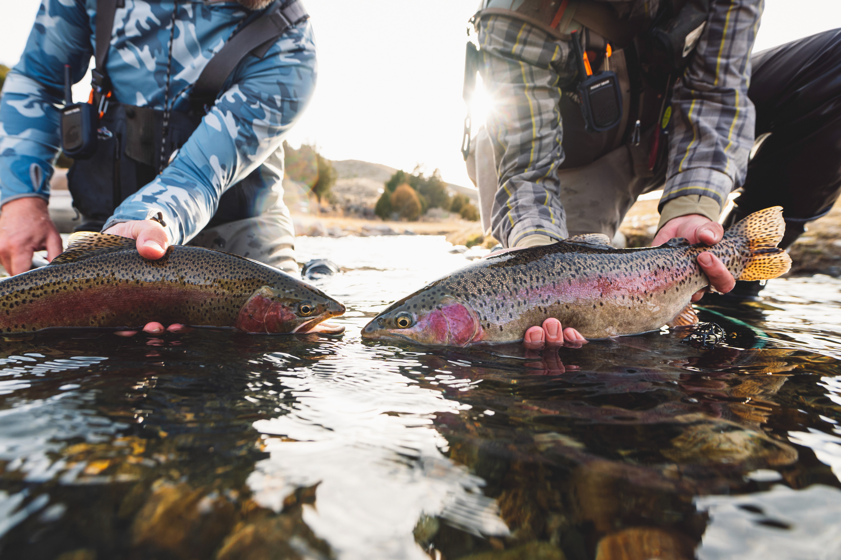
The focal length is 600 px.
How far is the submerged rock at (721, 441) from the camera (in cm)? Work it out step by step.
Endpoints: (671, 440), (797, 452)
Real size: about 8.8 cm
Apparent size = sqrt((797 - 671)^2 + (452 - 440)^2) = 127 px
Depth = focal length * real size / apparent size = 600 * 8.8 / 127 = 41.6 cm
